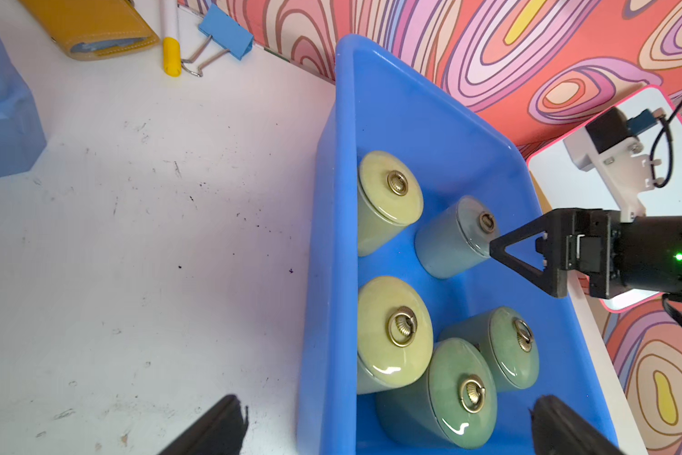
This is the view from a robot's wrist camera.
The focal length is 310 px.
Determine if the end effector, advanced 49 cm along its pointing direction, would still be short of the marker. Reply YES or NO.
NO

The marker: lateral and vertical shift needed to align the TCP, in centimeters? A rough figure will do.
23 to the left and 14 up

